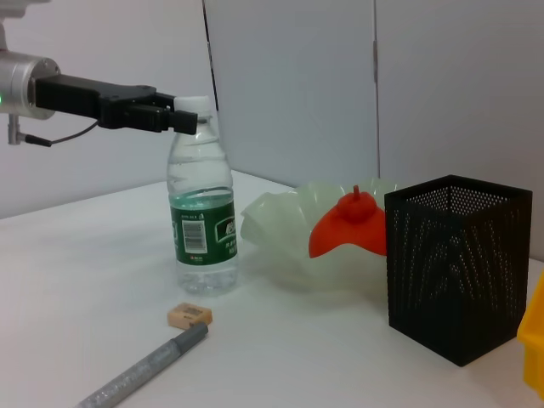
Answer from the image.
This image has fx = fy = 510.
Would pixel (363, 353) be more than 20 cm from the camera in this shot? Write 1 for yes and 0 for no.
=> 1
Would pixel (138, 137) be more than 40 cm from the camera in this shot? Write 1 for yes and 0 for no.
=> 1
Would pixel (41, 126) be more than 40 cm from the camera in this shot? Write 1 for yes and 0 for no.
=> 1
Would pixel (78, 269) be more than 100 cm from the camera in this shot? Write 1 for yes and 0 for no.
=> 0
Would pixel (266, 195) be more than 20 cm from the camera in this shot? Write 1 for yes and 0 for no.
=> 1
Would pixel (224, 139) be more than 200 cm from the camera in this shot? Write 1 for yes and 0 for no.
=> 0
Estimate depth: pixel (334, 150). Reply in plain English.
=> In camera coordinates, pixel (334, 150) has a depth of 71.8 cm.
